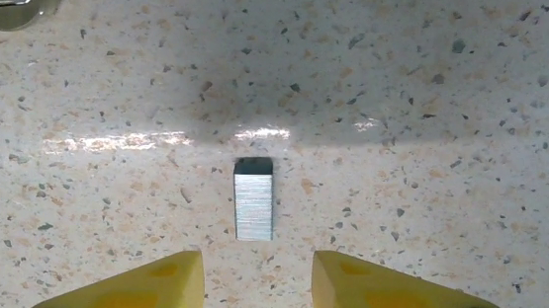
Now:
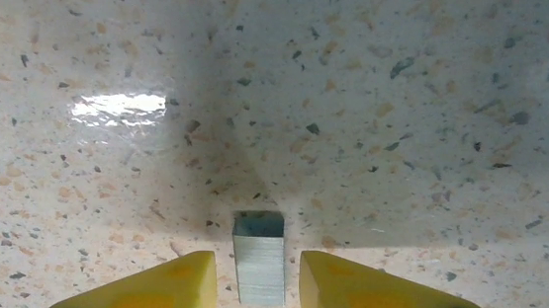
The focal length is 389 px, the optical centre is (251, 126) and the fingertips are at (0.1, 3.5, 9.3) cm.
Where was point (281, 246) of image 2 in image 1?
[270, 189]
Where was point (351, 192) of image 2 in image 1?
[323, 140]
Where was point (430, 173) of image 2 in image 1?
[380, 122]
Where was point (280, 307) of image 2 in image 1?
[267, 246]
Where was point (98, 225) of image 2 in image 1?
[122, 174]
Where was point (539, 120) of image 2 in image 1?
[450, 81]
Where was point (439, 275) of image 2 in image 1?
[391, 212]
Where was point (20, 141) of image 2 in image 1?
[68, 100]
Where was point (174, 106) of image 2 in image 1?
[193, 69]
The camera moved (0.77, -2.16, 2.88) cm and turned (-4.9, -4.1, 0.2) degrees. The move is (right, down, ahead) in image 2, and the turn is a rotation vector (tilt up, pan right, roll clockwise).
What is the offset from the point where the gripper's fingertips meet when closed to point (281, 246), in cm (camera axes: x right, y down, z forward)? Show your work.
Same point in image 1: (270, 189)
Lens distortion: small
Corrected for the turn = (270, 189) rotated by (4.9, 4.1, -0.2) degrees = (298, 155)
Parallax in y = 155 - 246 = -91 px
Pixels from centre = 155 - 126 = 29 px
Depth = (focal length * move down - pixels from centre * move ahead) / parallax = (389 * (-2.16) - 29 * 2.88) / (-91) = (-840.24 - 83.52) / (-91) = -923.76 / (-91) = 10.2 cm
Right of the camera = (x - centre x) * depth / focal length = (281 - 251) * 10.2 / 389 = 0.8 cm
Down from the camera = (y - centre y) * depth / focal length = (246 - 126) * 10.2 / 389 = 3.1 cm
Offset = (right, down, depth) - fingertips = (0.8, 3.1, 10.2) - (0.1, 3.5, 9.3) = (0.7, -0.4, 0.9) cm
Is that point where the fingertips would close? maybe
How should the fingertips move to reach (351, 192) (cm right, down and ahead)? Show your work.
Same point in image 1: (323, 140)
Lens distortion: small
Corrected for the turn = (323, 140) rotated by (4.9, 4.1, -0.2) degrees = (352, 106)
Parallax in y = 106 - 192 = -86 px
Pixels from centre = 106 - 126 = -20 px
Depth = (focal length * move down - pixels from centre * move ahead) / parallax = (389 * (-2.16) - (-20) * 2.88) / (-86) = (-840.24 - (-57.6)) / (-86) = -782.64 / (-86) = 9.1 cm
Right of the camera = (x - centre x) * depth / focal length = (351 - 251) * 9.1 / 389 = 2.3 cm
Down from the camera = (y - centre y) * depth / focal length = (192 - 126) * 9.1 / 389 = 1.5 cm
Offset = (right, down, depth) - fingertips = (2.3, 1.5, 9.1) - (0.1, 3.5, 9.3) = (2.2, -2.0, -0.2) cm
Is that point where the fingertips would close? maybe
